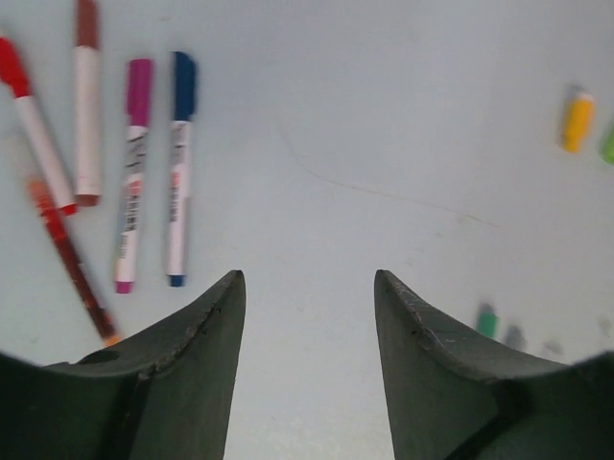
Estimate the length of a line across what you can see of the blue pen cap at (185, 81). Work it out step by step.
True size ≈ 4.0 cm
Edges: (185, 53), (185, 120)
Apparent size = 120 − 53 = 67 px
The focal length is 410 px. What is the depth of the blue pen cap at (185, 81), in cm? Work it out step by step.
Depth = focal length × true size ÷ apparent size = 410 × 4.0 ÷ 67 = 24.5 cm
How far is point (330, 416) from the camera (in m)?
0.27
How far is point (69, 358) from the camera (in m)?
0.25
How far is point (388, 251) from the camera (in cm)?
27.4
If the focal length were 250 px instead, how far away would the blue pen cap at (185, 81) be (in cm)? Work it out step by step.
Depth = focal length × true size ÷ apparent size = 250 × 4.0 ÷ 67 = 14.9 cm
